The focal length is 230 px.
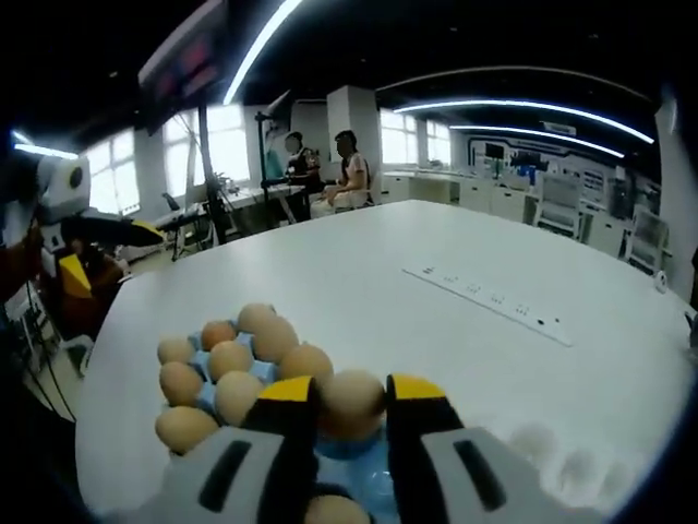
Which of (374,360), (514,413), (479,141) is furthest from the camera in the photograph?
(479,141)

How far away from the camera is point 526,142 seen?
165.29 inches

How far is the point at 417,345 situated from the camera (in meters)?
0.219

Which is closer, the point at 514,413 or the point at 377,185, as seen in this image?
the point at 514,413

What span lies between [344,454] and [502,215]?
2.469 metres

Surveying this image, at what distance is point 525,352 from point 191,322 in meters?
0.422

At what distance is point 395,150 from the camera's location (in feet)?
16.540

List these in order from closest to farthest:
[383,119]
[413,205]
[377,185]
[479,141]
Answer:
[413,205]
[377,185]
[383,119]
[479,141]

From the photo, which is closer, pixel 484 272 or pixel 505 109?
pixel 484 272

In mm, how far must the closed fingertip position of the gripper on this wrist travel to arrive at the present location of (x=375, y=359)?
85

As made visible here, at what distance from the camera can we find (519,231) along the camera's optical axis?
54.5cm

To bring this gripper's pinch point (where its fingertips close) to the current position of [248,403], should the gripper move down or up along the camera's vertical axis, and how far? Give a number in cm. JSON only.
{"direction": "down", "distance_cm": 2.6}

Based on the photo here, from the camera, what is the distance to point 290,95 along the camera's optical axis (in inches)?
48.68

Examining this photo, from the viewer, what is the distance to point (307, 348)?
153 mm

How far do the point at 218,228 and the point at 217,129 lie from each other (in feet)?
12.726

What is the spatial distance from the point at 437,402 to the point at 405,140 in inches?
244.67

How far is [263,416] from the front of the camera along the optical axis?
6.5 centimetres

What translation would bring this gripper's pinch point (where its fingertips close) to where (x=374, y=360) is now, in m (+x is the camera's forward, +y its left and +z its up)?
(0.078, -0.010, -0.031)

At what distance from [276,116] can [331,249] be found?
61.42 inches

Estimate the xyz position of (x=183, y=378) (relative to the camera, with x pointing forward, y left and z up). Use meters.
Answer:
(0.126, 0.130, -0.083)

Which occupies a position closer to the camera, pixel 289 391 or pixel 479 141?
pixel 289 391

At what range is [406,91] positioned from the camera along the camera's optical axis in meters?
3.534

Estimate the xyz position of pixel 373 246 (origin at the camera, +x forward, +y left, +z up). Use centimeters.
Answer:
(47.7, -4.5, 5.0)

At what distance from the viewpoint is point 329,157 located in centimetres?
432.6

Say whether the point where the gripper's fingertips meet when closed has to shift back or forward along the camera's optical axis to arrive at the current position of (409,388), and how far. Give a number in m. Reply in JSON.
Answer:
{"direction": "back", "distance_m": 0.039}

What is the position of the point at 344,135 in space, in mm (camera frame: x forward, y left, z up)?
(1909, 75, 1277)

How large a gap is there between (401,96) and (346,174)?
3533 mm
